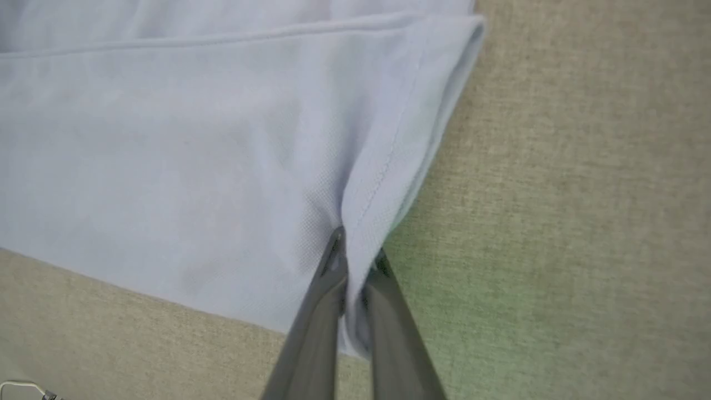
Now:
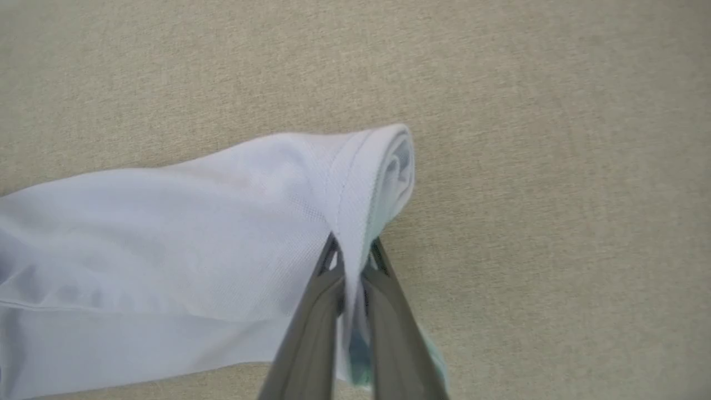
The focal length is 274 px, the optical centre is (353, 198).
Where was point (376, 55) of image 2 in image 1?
out of view
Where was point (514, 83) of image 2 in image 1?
out of view
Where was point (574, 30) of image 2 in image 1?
out of view
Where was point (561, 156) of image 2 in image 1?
out of view
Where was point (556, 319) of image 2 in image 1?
out of view
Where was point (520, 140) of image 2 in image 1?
out of view
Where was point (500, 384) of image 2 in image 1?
out of view
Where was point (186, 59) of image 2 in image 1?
out of view
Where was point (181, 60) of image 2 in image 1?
out of view
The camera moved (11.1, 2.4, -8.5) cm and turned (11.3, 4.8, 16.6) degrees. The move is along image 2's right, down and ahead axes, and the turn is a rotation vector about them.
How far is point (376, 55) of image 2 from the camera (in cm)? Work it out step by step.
Match in image 1: out of view, so can't triangulate
Estimated depth ≈ 18.8 cm
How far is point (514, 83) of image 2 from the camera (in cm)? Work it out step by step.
Match in image 1: out of view, so can't triangulate
Estimated depth ≈ 17.2 cm
